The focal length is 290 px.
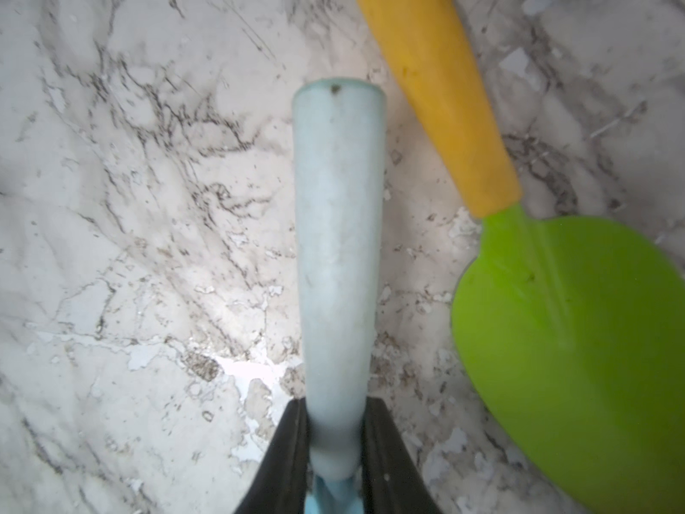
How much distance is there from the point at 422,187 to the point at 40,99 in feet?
0.60

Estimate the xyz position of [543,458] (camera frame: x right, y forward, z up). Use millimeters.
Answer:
(68, 102, -64)

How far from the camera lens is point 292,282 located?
117 mm

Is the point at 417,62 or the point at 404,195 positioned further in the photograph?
the point at 404,195

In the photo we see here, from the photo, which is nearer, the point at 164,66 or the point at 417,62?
the point at 417,62

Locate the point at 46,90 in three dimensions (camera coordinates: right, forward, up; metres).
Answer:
(-0.144, 0.131, 0.075)

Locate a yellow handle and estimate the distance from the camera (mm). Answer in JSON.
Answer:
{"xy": [453, 107], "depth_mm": 92}

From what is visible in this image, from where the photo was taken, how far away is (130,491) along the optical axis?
0.394ft

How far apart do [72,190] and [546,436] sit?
0.707 ft

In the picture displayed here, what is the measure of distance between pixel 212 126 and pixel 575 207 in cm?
14.6

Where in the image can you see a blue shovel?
[335,231]

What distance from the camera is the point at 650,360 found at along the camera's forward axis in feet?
0.33

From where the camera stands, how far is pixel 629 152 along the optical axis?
108 millimetres

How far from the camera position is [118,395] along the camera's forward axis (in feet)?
0.40

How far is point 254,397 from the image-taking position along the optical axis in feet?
0.38

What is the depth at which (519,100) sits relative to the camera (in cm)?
11.2

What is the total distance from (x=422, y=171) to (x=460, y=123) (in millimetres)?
23

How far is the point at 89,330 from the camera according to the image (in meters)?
0.12
